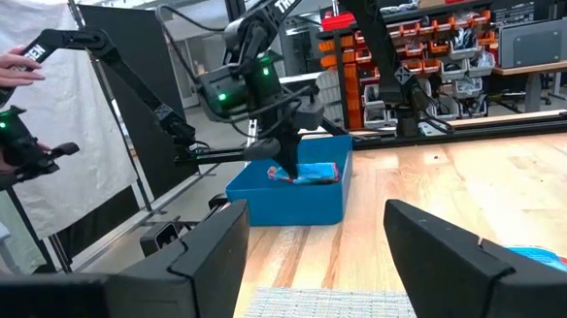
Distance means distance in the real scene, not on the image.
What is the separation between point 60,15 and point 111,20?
549 mm

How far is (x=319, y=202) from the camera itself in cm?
45.9

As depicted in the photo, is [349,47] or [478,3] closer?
[478,3]

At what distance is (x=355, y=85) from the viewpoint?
8.394 ft

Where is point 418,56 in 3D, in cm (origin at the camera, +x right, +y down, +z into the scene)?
(92.6, -70.0, 212.5)

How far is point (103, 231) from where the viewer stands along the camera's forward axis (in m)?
2.403

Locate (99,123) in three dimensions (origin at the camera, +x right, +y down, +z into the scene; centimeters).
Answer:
(-136.1, -26.2, 232.9)

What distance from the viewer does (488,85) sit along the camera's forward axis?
2089 millimetres

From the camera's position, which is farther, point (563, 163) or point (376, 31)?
point (376, 31)

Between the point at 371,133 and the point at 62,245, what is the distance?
2.189 meters

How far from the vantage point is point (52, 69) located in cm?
202.3

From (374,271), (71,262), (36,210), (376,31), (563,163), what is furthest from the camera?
(71,262)

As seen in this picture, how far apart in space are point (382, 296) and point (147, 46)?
10.364ft

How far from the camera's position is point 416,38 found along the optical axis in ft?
6.838

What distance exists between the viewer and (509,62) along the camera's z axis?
1921 millimetres

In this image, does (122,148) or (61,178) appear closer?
(61,178)

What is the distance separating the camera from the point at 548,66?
6.047ft

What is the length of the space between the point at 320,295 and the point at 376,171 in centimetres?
34.5

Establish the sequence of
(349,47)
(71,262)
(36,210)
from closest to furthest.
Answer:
(36,210) → (71,262) → (349,47)

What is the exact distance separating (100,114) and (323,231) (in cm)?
240.5

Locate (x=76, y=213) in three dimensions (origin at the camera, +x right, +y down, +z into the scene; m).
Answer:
(-1.400, 0.371, 2.126)

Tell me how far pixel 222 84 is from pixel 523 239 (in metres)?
0.431

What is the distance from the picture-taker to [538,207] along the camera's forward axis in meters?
0.407
